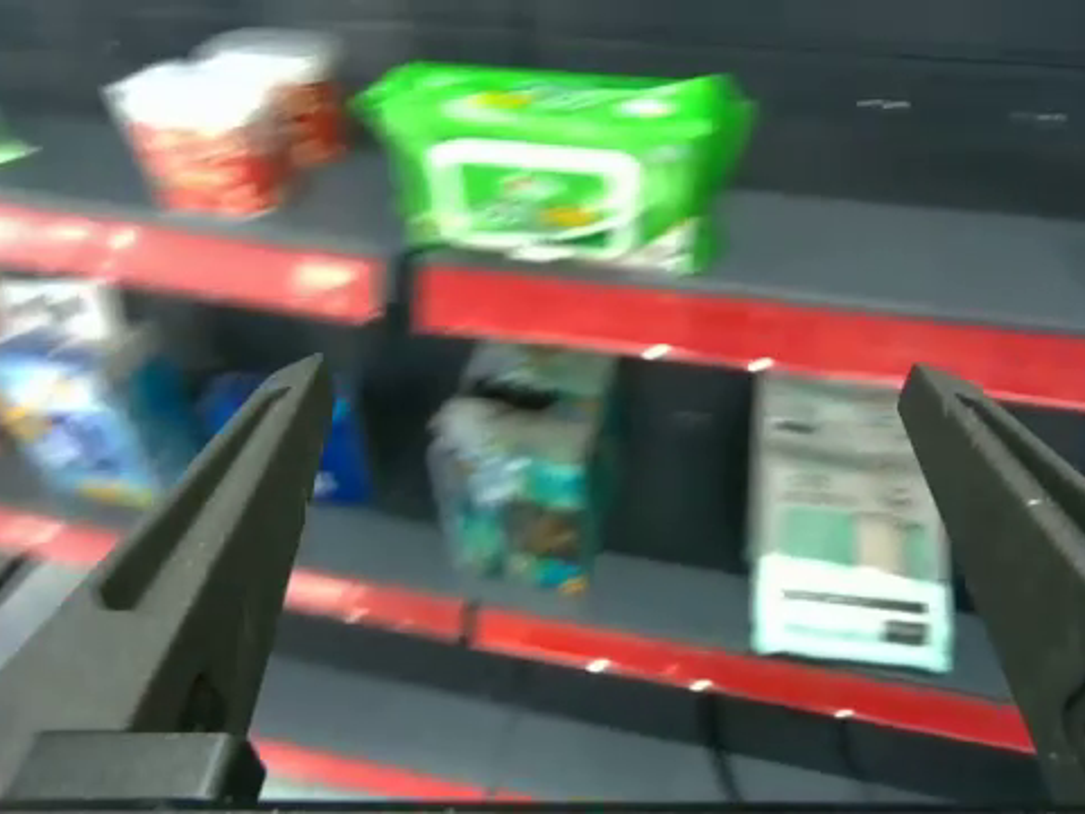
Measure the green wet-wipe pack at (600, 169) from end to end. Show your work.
True size ≈ 19.1 cm
Endpoints: (394, 161), (728, 175)
Size in pixels = √((728 - 394)² + (175 - 161)²) = 334 px
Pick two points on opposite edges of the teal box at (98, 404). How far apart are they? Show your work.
True size ≈ 16.5 cm
Endpoints: (28, 453), (162, 360)
Size in pixels = √((162 - 28)² + (453 - 360)²) = 163 px
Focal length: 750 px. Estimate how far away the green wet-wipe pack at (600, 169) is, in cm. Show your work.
Depth = focal length × true size / size in pixels = 750 × 19.1 / 334 = 42.9 cm
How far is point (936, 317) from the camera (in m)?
0.426
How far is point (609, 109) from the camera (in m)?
0.401
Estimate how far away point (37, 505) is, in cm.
78.2
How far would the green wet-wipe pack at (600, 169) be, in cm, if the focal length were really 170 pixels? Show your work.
Depth = focal length × true size / size in pixels = 170 × 19.1 / 334 = 9.7 cm
